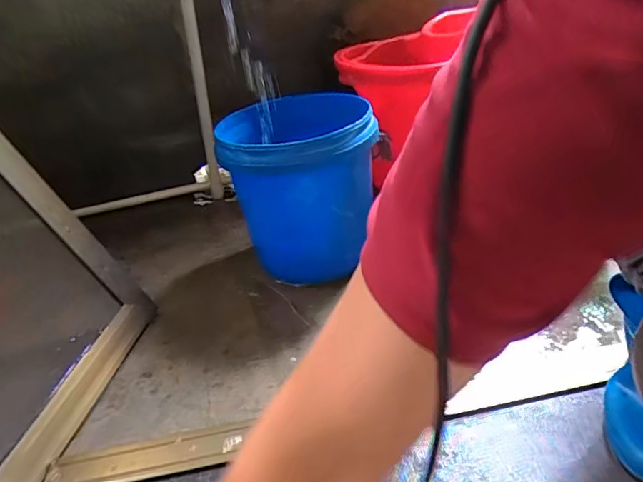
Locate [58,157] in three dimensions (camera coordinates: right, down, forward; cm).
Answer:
(-64.6, -20.5, 114.5)

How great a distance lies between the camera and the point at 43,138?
1099 millimetres

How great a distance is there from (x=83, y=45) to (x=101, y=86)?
13.8 centimetres

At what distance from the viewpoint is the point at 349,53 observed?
1056 mm

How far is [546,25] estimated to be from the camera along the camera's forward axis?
14.8 cm

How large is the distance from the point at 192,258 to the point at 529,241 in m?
0.89

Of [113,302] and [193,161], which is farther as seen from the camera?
[193,161]

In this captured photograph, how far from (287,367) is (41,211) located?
0.42 m

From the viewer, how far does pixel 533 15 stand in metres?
0.15

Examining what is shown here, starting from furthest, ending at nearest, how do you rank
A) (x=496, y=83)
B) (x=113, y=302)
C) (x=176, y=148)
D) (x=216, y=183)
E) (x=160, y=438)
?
(x=216, y=183) > (x=176, y=148) > (x=113, y=302) > (x=160, y=438) > (x=496, y=83)

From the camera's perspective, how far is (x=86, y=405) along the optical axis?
611 millimetres

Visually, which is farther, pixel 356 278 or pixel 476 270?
pixel 356 278

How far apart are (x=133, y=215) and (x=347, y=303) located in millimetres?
1049

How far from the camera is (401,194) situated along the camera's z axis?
0.19 meters

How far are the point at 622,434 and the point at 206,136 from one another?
39.53 inches

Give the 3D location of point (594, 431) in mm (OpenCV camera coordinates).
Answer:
(293, 204, 501)

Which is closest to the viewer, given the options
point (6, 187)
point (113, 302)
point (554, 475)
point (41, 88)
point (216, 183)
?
point (554, 475)

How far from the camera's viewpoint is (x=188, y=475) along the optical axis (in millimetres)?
510

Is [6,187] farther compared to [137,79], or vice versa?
[137,79]

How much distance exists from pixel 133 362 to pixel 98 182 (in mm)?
670

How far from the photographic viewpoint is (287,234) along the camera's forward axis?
29.69 inches

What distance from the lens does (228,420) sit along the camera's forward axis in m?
0.58

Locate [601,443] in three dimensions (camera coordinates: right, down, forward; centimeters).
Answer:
(29.5, 21.3, 49.3)
